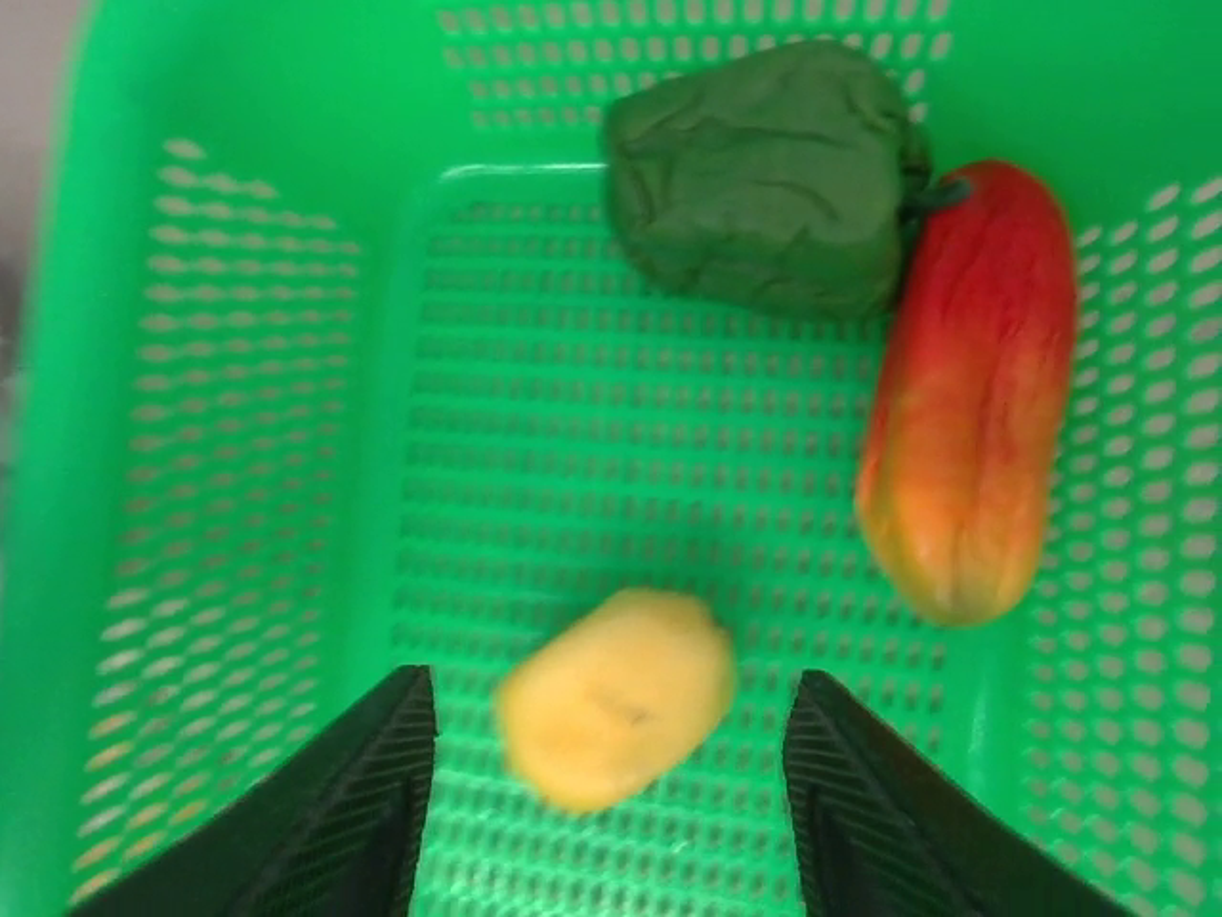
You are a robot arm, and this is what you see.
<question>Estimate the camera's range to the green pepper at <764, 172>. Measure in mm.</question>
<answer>178</answer>
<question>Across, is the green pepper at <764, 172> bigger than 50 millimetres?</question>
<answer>yes</answer>
